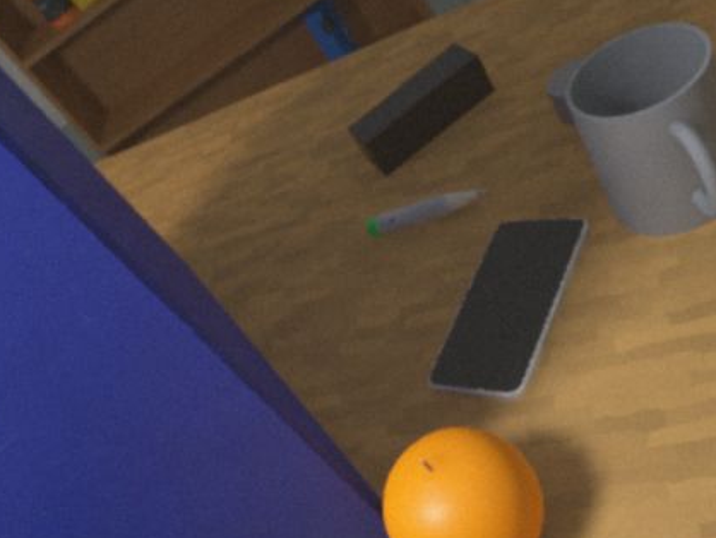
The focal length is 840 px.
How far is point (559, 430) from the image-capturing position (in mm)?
489

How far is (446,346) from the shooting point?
0.568 m

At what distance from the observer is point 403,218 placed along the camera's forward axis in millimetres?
680

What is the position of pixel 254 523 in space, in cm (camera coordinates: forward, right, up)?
(41.2, -5.2, -12.8)

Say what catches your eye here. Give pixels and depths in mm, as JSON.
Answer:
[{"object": "mug", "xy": [658, 136], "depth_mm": 494}, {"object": "marker", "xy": [418, 213], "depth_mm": 674}, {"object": "block", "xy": [422, 108], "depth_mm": 736}, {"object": "phone", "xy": [509, 309], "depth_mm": 562}]

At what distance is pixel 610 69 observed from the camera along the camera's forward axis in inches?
21.81

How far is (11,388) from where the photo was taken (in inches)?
12.75

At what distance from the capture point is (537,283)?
1.855 feet

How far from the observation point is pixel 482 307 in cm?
57.6

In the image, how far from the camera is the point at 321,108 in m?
0.902
